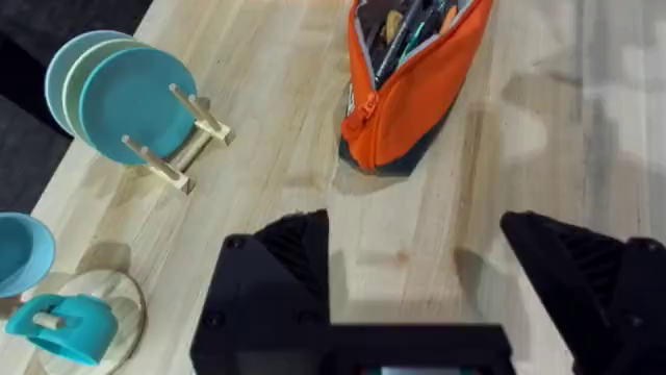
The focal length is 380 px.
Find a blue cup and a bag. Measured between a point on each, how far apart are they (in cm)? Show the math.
Blue cup: pixel (26, 238), depth ≈ 27.7 cm
Bag: pixel (393, 120), depth ≈ 32.0 cm
Gap across the image ≈ 29.1 cm
Depth gap = 32.0 - 27.7 = 4.3 cm
Total distance = √(gap across the image² + depth gap²) = √(29.1² + 4.3²) = 29.4 cm
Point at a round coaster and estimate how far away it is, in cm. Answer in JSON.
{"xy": [107, 284], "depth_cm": 36.0}
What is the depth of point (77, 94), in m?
0.325
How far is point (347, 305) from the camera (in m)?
0.331
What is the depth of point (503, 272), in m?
0.324
